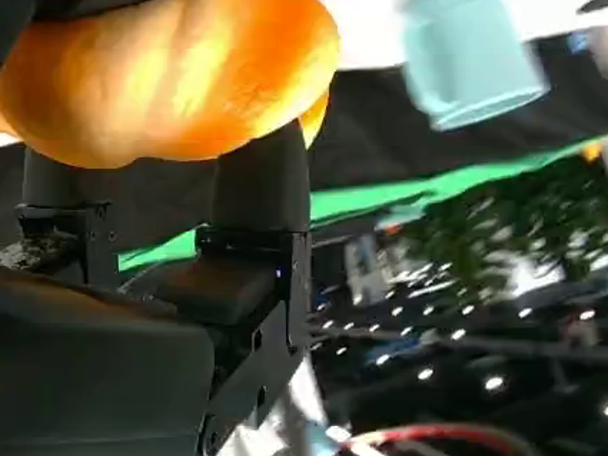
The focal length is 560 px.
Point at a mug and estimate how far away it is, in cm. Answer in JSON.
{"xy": [472, 72], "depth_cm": 37.9}
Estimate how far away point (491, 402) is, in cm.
444.3
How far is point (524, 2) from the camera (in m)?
0.486
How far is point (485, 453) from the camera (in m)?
3.922
